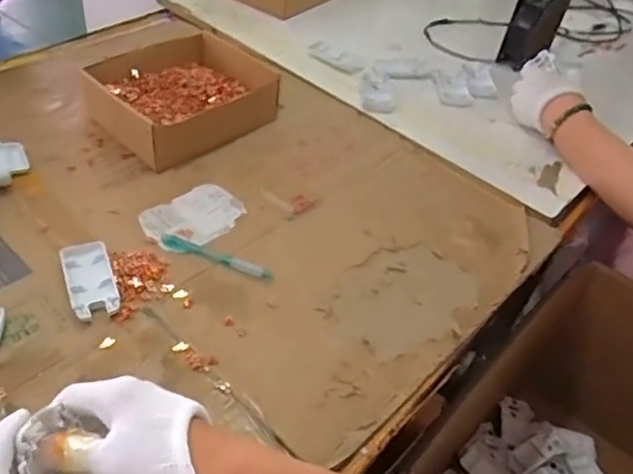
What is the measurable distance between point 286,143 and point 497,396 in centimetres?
54.0

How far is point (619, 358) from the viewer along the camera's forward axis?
892 millimetres

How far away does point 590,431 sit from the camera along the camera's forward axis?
0.970m

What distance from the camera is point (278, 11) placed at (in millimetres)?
1056

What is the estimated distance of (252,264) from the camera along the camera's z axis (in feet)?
2.015

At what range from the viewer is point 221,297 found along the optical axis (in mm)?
586

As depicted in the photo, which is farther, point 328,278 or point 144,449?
point 328,278

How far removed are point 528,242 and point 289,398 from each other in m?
0.350

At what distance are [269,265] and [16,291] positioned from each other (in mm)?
252

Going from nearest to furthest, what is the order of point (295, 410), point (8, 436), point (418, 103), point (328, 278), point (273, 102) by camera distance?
point (8, 436) < point (295, 410) < point (328, 278) < point (273, 102) < point (418, 103)

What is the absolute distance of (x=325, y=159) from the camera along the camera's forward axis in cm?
76.8

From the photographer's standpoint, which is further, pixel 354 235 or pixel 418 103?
pixel 418 103

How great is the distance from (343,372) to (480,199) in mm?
314

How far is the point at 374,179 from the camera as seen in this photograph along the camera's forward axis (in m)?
0.755

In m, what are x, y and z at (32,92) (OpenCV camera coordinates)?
(-0.405, -0.207, 0.811)

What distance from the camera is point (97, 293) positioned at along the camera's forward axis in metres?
0.557

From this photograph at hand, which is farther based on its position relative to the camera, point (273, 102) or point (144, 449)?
point (273, 102)

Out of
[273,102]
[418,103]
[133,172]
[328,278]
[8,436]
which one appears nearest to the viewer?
[8,436]

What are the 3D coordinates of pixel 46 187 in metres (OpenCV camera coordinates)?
(-0.313, -0.057, 0.663)

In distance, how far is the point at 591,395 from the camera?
0.941 m

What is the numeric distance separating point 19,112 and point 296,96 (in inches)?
15.07

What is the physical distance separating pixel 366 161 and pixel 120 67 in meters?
0.358

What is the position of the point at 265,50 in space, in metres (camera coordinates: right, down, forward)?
(-0.084, -0.305, 0.960)
